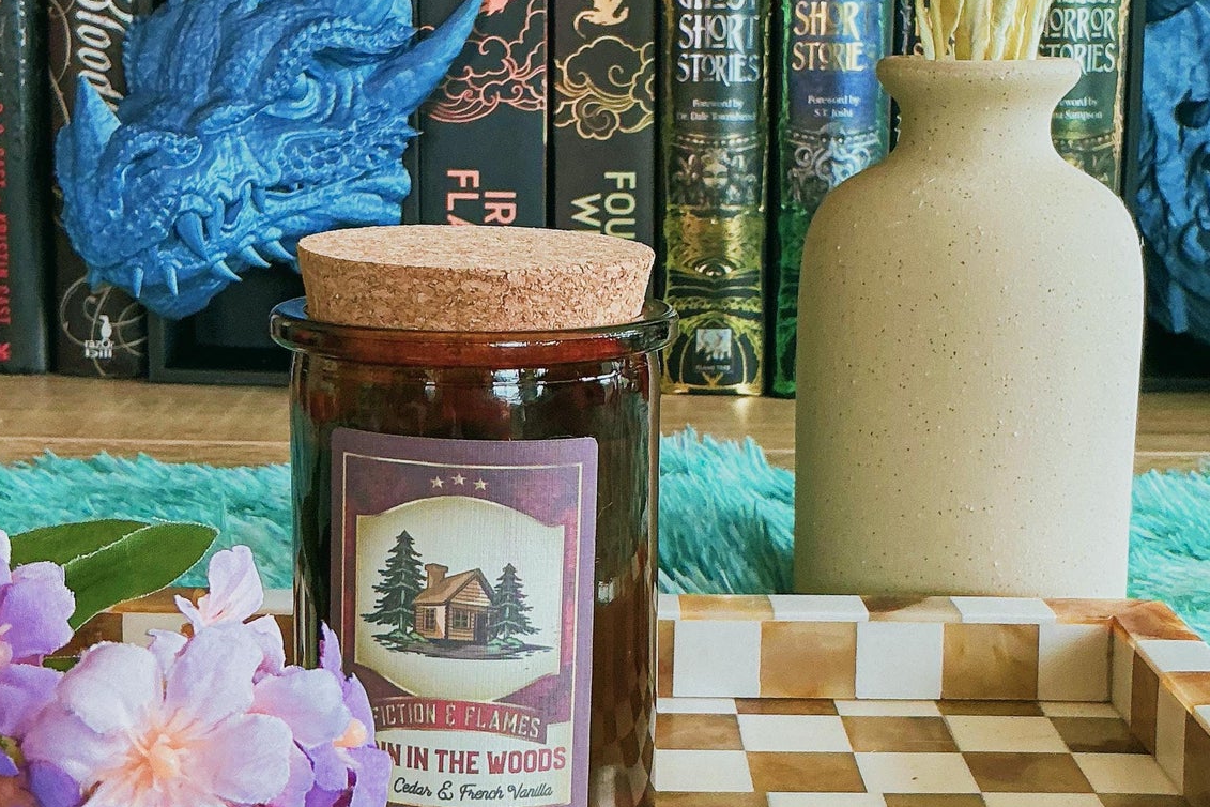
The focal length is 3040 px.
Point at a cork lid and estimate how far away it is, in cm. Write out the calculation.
Position in the image: (475, 277)
Edges: (302, 277), (647, 279)
Apparent size = √((647 - 302)² + (279 - 277)²) = 345 px
Real size ≈ 6.9 cm
Distance from the camera = focal length × real size / apparent size = 3040 × 6.9 / 345 = 60.8 cm
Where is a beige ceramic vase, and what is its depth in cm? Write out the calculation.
Position in the image: (966, 351)
Edges: (956, 592), (984, 63)
Apparent size = √((984 - 956)² + (592 - 63)²) = 530 px
Real size ≈ 13.7 cm
Distance from the camera = focal length × real size / apparent size = 3040 × 13.7 / 530 = 78.6 cm
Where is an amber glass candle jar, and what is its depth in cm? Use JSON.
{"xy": [486, 577], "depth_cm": 61.1}
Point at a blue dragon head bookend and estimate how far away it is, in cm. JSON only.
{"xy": [255, 94], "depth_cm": 107.2}
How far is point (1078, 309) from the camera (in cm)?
77.9
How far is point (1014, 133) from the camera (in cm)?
79.3
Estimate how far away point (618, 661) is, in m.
0.633
